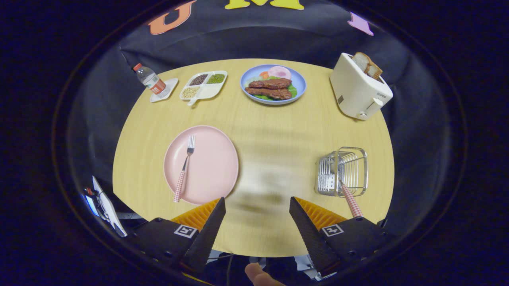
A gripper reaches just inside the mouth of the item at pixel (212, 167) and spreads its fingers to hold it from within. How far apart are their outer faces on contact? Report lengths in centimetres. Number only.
19.3
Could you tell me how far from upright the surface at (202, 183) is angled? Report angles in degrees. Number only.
88
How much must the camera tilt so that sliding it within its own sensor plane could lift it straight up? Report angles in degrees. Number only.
71
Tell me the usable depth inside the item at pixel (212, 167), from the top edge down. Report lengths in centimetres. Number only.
2.2
